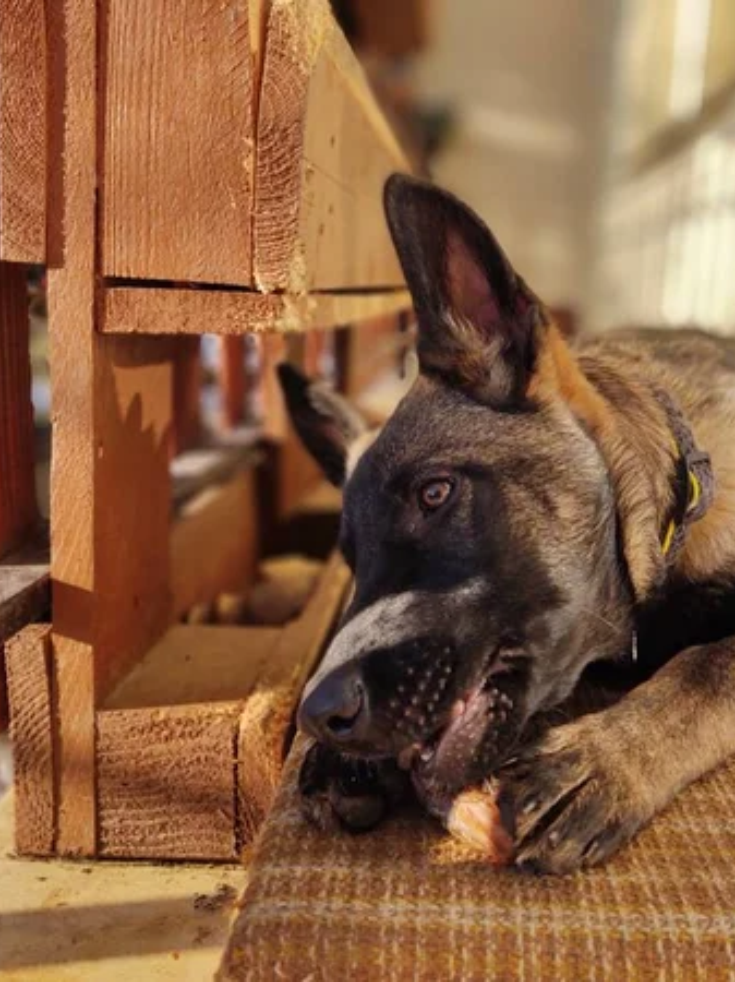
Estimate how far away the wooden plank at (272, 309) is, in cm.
50.1
